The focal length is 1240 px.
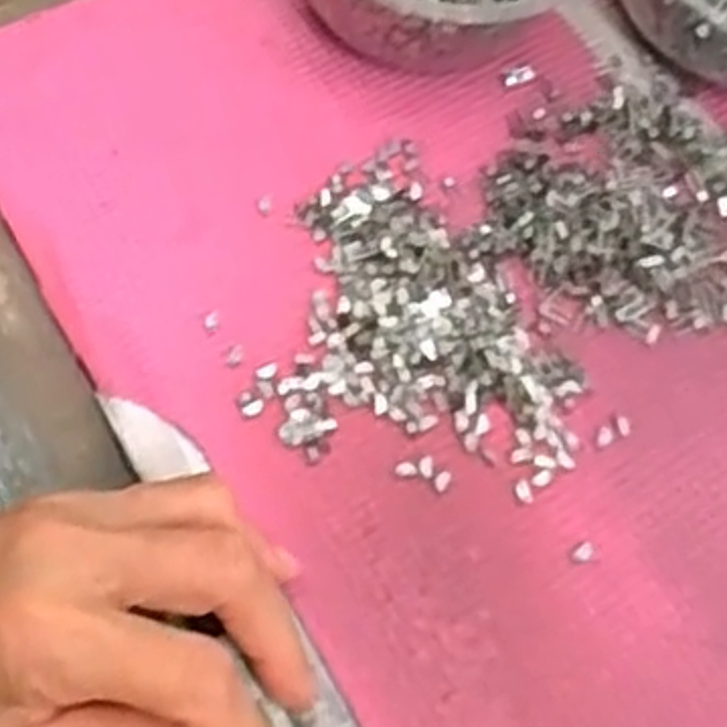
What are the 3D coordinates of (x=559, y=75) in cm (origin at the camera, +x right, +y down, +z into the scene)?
(7.1, -10.4, 45.4)

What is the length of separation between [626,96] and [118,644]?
0.269 meters

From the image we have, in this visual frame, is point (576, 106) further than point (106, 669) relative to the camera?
Yes

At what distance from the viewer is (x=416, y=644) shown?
37.3cm

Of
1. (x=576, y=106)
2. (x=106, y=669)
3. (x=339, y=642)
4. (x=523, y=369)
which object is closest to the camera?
(x=106, y=669)

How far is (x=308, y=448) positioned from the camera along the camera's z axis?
385 millimetres

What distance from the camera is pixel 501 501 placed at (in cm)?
39.1

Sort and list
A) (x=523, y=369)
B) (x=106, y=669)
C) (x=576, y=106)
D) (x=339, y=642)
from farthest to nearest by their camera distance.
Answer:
(x=576, y=106) > (x=523, y=369) > (x=339, y=642) > (x=106, y=669)

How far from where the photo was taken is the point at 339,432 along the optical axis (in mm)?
389

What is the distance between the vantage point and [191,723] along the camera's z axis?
302mm

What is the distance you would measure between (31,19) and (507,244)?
7.32 inches

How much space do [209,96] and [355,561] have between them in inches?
6.51

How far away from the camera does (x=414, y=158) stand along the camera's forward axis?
429 mm

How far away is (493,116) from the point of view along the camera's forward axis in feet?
1.458

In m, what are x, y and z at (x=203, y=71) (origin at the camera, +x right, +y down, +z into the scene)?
(-0.056, -0.103, 0.430)

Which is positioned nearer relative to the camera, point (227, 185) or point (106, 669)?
point (106, 669)

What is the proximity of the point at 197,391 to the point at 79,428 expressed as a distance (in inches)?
1.51

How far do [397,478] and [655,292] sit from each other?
10.8cm

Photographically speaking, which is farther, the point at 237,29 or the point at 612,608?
the point at 237,29

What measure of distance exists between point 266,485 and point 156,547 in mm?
70

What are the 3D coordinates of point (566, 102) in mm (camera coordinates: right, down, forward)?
(72, -94, 449)

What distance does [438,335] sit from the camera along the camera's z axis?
40.4cm

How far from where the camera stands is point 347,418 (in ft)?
1.285
